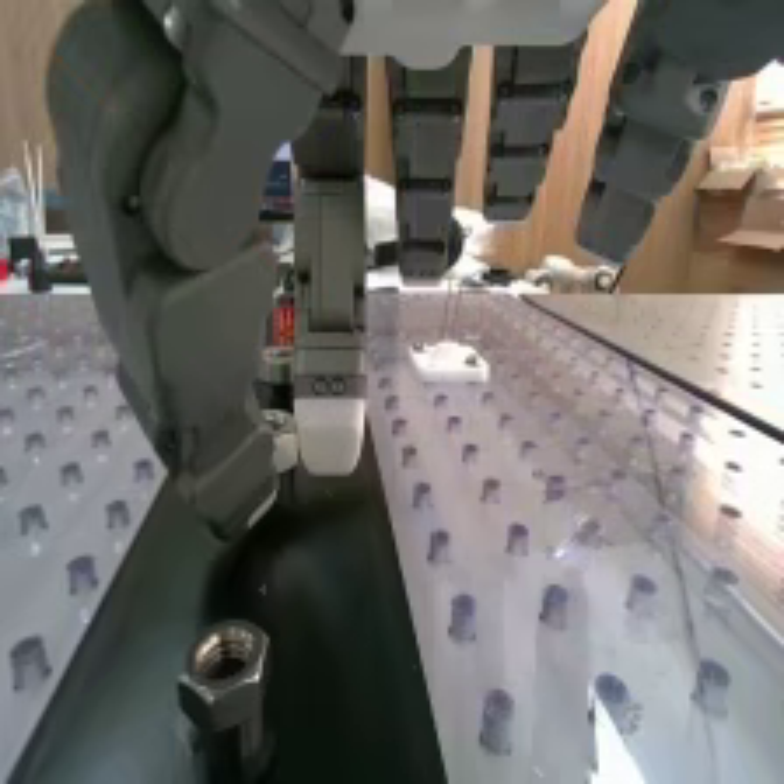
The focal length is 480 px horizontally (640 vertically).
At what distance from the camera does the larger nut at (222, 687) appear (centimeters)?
Roughly 7 cm.
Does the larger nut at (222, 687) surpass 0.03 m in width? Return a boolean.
false
